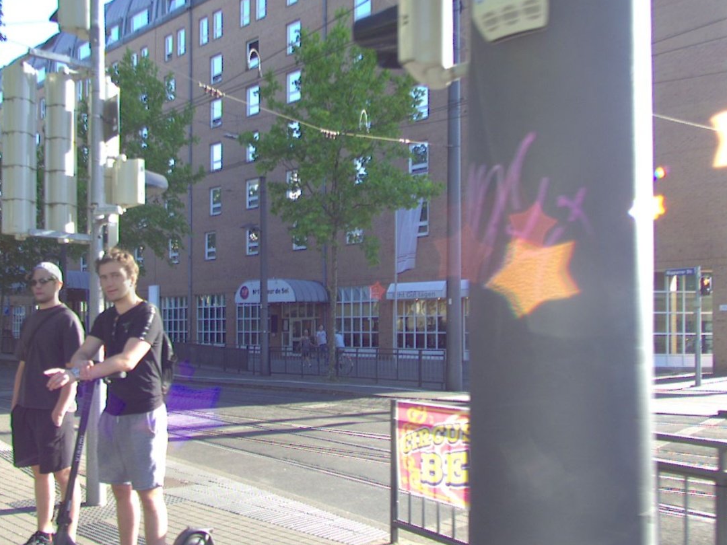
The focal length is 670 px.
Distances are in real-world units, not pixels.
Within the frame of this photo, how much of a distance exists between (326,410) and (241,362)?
1012 cm

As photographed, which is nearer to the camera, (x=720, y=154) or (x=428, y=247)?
(x=720, y=154)

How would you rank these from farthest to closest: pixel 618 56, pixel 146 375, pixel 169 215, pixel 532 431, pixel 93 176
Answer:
pixel 169 215 > pixel 532 431 > pixel 93 176 > pixel 146 375 > pixel 618 56

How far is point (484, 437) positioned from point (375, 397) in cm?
568

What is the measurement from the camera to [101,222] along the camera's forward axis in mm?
5262

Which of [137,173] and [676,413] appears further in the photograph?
[676,413]

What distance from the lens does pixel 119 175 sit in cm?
545

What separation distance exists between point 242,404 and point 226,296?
28419 millimetres

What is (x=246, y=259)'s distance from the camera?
4026 centimetres

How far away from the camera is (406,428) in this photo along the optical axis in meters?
10.4

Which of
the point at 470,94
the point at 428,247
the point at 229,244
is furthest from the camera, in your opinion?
the point at 229,244

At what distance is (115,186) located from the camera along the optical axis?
17.9 feet

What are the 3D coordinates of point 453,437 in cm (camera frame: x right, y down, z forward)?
(126, 229, 972)

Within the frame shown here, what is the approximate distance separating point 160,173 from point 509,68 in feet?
14.6

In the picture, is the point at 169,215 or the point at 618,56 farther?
the point at 169,215

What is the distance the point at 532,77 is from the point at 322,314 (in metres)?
34.7

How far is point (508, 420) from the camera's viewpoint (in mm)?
11695

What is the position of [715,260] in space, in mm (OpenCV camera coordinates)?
(12452, -349, 26044)

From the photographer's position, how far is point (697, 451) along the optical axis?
8.93 metres

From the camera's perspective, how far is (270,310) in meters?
38.9

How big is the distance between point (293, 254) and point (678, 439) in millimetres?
29551

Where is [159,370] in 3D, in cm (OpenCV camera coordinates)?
(-110, 51, 349)

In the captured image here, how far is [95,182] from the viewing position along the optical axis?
5480mm
